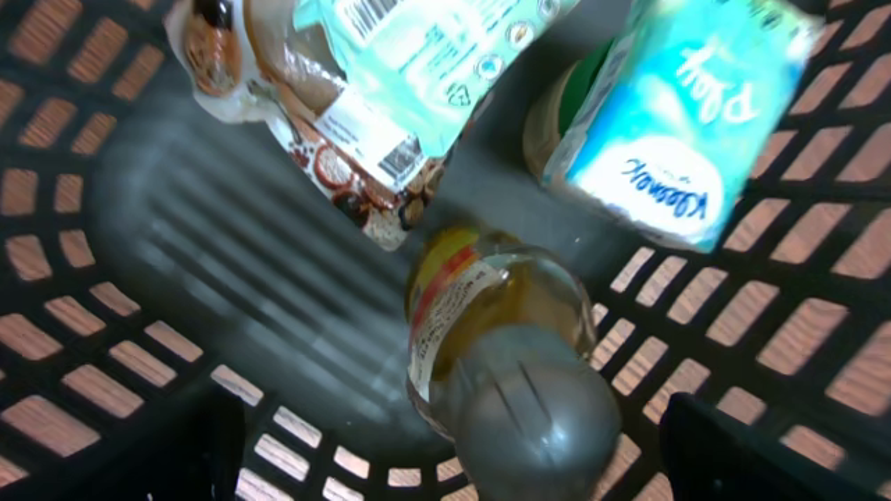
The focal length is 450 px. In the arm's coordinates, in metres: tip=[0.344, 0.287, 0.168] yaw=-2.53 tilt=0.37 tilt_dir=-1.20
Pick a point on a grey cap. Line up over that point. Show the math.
Grey cap: pixel (536, 416)
Going straight down, the gripper lands at: (442, 411)
Offset right in the image ≈ 0.014 m
Offset up in the image ≈ 0.008 m
Image right, in the arm's axes = (cos(yaw), sin(yaw)) = (cos(-2.53), sin(-2.53)) = (-0.819, -0.574)
Image up, in the arm's axes = (-sin(yaw), cos(yaw)) = (0.574, -0.819)
Move = offset right · image right + offset up · image up = 0.014 · (-0.819, -0.574) + 0.008 · (0.574, -0.819) = (-0.007, -0.015) m
New position = tip + move = (0.344, 0.287) + (-0.007, -0.015) = (0.337, 0.272) m
Distance to move = √((-0.007)² + (-0.015)²) = 0.017 m
Lined up before the move (within 0.02 m)? 0.017 < 0.02, so yes
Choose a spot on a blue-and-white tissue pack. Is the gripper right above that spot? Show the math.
Blue-and-white tissue pack: pixel (684, 113)
Going straight down, the gripper lands at: (442, 411)
Offset right in the image ≈ 0.071 m
Offset up in the image ≈ 0.070 m
Image right, in the arm's axes = (cos(yaw), sin(yaw)) = (cos(-2.53), sin(-2.53)) = (-0.819, -0.574)
Image up, in the arm's axes = (-sin(yaw), cos(yaw)) = (0.574, -0.819)
Move = offset right · image right + offset up · image up = 0.071 · (-0.819, -0.574) + 0.070 · (0.574, -0.819) = (-0.018, -0.098) m
New position = tip + move = (0.344, 0.287) + (-0.018, -0.098) = (0.326, 0.189) m
Distance to move = √((-0.018)² + (-0.098)²) = 0.100 m
Lined up (within 0.02 m)? 0.100 ≥ 0.02, so no
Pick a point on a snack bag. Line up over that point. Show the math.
Snack bag: pixel (354, 118)
Going straight down, the gripper lands at: (442, 411)
Offset right in the image ≈ -0.029 m
Offset up in the image ≈ 0.079 m
Image right, in the arm's axes = (cos(yaw), sin(yaw)) = (cos(-2.53), sin(-2.53)) = (-0.819, -0.574)
Image up, in the arm's axes = (-sin(yaw), cos(yaw)) = (0.574, -0.819)
Move = offset right · image right + offset up · image up = -0.029 · (-0.819, -0.574) + 0.079 · (0.574, -0.819) = (0.069, -0.048) m
New position = tip + move = (0.344, 0.287) + (0.069, -0.048) = (0.413, 0.239) m
Distance to move = √(0.069² + (-0.048)²) = 0.084 m
Lined up before the move (within 0.02 m)? 0.084 ≥ 0.02, so no
